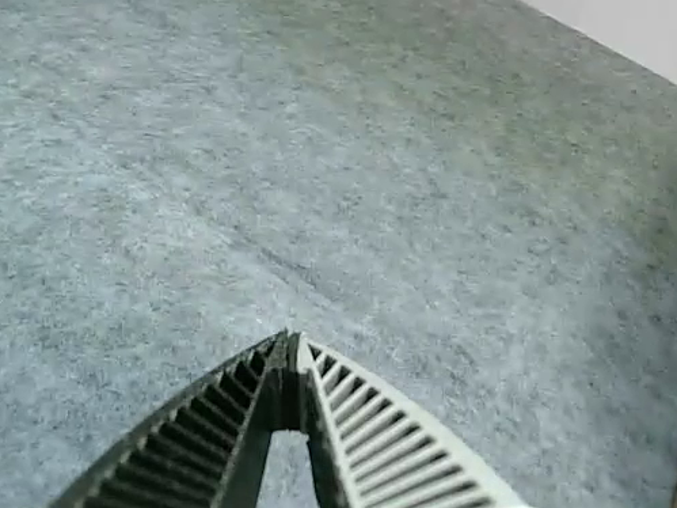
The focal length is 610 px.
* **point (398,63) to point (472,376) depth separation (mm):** 108
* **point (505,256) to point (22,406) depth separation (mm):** 83
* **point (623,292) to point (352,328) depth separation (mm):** 43
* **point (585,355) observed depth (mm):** 232
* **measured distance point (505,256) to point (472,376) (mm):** 62
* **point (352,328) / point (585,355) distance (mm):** 90
